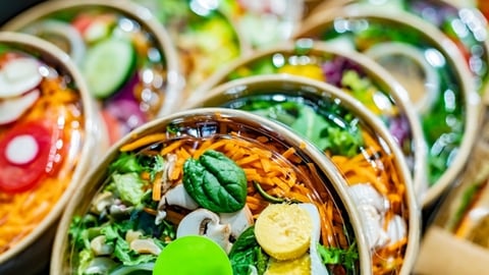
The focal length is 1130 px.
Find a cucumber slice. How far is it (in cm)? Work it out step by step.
Position in the image: (109, 66)
Endpoints: (92, 93), (124, 40)
Apparent size = sqrt((124 - 92)^2 + (93 - 40)^2) = 62 px
Actual size ≈ 4.2 cm
Distance = focal length * actual size / apparent size = 1130 * 4.2 / 62 = 76.5 cm
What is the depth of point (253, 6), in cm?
83.9
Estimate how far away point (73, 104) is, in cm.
70.6
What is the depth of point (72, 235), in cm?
63.0
